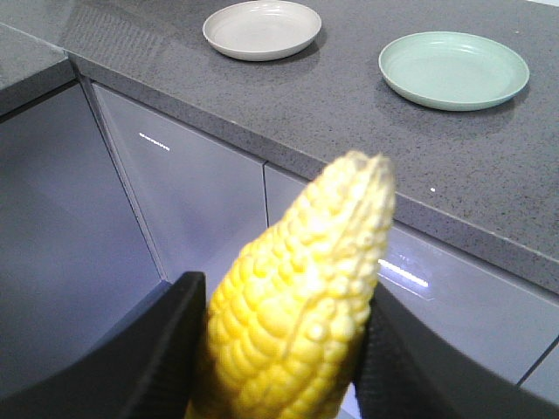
- Is it the spot at pixel (x=459, y=374) or the spot at pixel (x=114, y=58) that's farther from the camera?
- The spot at pixel (x=114, y=58)
- how far away is the spot at pixel (x=183, y=334) from the camera in this shot
- 8.3 cm
- Looking from the camera, how much further away is the spot at pixel (x=86, y=68) than the spot at pixel (x=465, y=394)?
- 69.6 cm
- The spot at pixel (x=169, y=168) — depth?
- 86.6 cm
